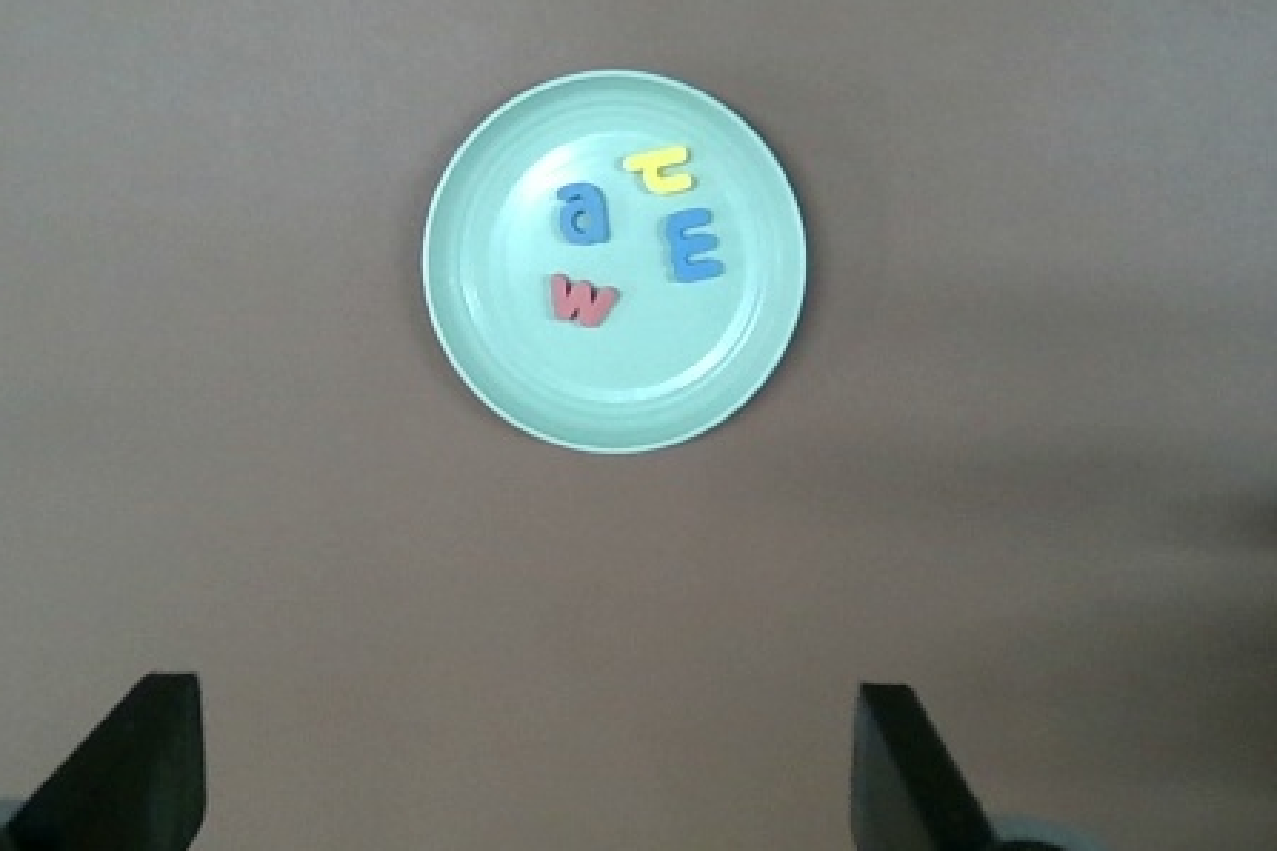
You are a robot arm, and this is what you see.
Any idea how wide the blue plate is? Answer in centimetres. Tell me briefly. Somewhere near 19.8 cm.
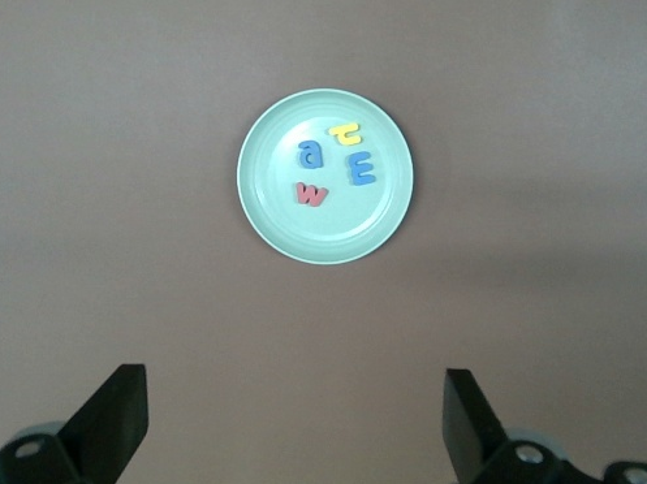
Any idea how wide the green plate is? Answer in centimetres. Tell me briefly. Somewhere near 19.8 cm.
